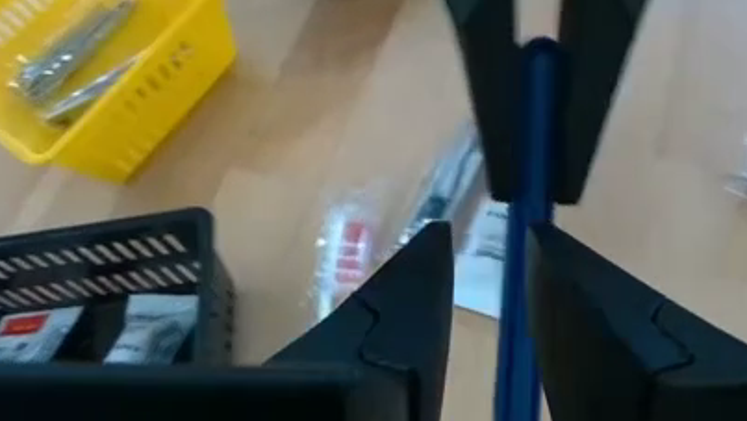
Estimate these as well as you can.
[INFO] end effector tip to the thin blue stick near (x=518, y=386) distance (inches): 1.4
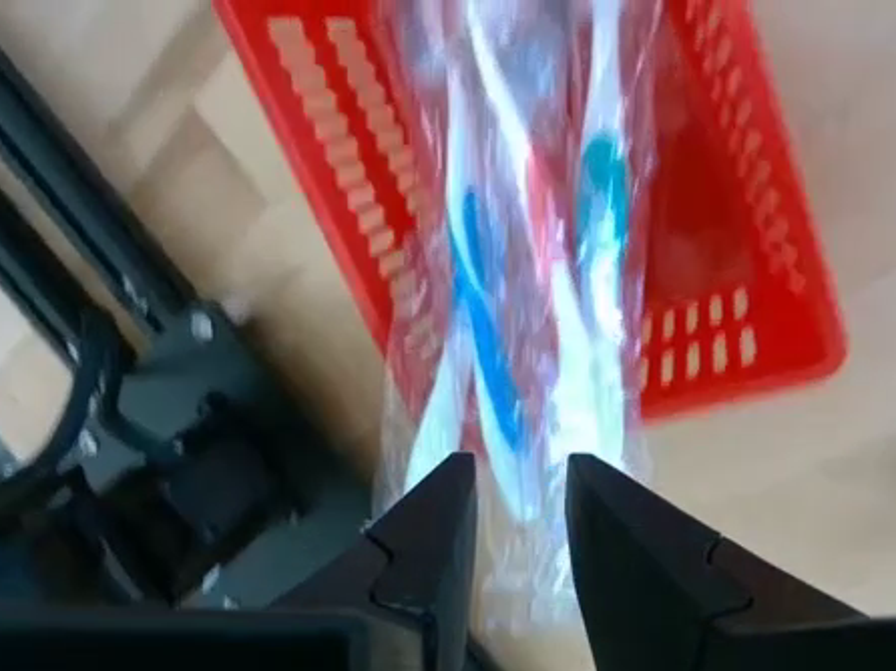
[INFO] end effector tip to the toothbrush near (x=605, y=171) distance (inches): 3.4
